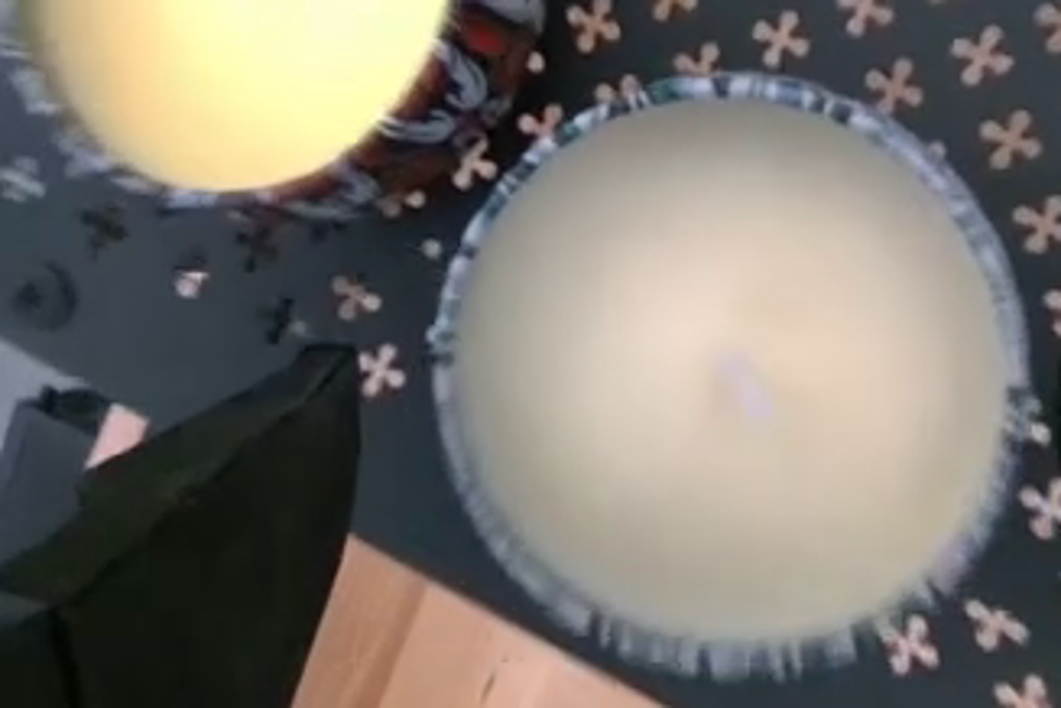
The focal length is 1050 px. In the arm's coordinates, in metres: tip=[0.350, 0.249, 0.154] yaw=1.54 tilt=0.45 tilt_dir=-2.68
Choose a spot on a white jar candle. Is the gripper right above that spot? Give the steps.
White jar candle: pixel (734, 388)
Going straight down, the gripper lands at: (722, 401)
Gap right in the image ~ 0.002 m
Gap up in the image ~ 0.002 m
Image right, in the arm's axes = (cos(yaw), sin(yaw)) = (cos(1.54), sin(1.54)) = (0.031, 1.000)
Image up, in the arm's axes = (-sin(yaw), cos(yaw)) = (-1.000, 0.031)
Move = gap right * image right + gap up * image up = 0.002 * (0.031, 1.000) + 0.002 * (-1.000, 0.031) = (-0.002, 0.002) m
New position = tip + move = (0.350, 0.249) + (-0.002, 0.002) = (0.348, 0.251) m
Distance to move = sqrt((-0.002)**2 + 0.002**2) = 0.003 m
Lined up (within 0.02 m)? 0.003 < 0.02, so yes
